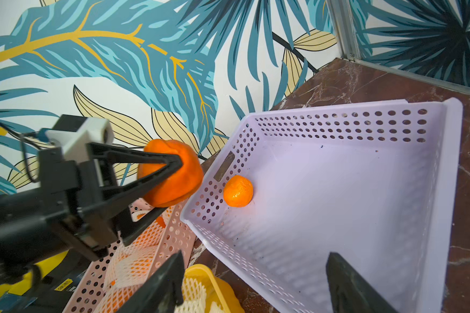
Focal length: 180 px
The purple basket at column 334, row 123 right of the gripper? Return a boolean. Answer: True
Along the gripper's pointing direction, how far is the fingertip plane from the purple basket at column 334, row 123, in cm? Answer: Around 23.2 cm to go.
